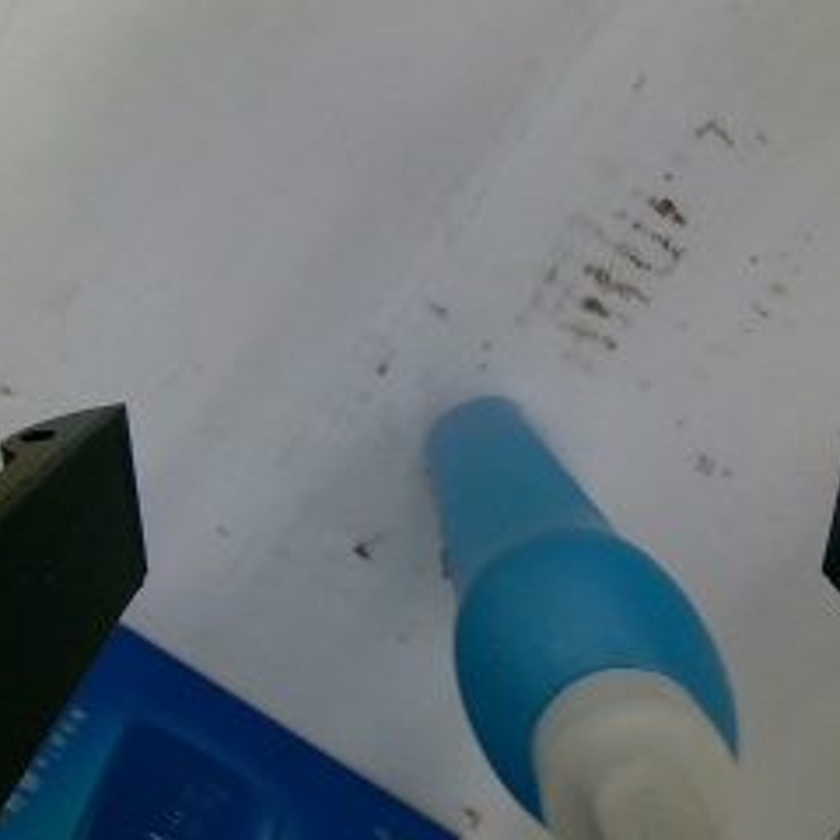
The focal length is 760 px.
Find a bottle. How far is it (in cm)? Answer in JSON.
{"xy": [593, 687], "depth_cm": 13.1}
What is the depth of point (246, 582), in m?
0.316
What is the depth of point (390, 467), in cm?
30.7
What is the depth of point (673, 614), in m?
0.144
